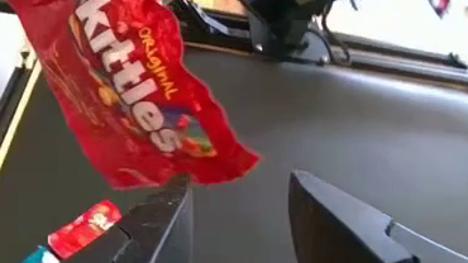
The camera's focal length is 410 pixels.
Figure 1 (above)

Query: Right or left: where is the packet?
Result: left
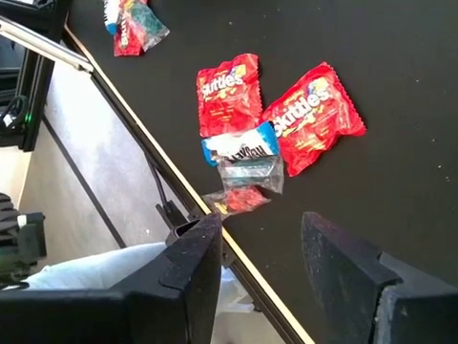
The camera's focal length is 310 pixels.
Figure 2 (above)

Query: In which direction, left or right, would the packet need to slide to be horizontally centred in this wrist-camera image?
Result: left
